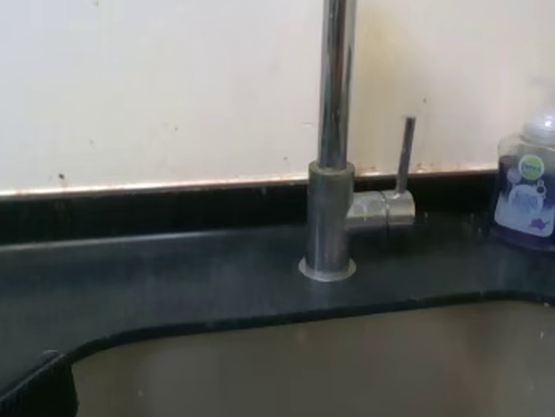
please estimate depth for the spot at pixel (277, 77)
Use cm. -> 48.4
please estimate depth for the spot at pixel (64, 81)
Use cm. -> 46.0
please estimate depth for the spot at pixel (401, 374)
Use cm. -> 41.4
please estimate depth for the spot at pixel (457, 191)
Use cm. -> 54.9
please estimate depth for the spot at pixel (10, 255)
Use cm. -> 48.6
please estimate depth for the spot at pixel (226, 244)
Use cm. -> 49.5
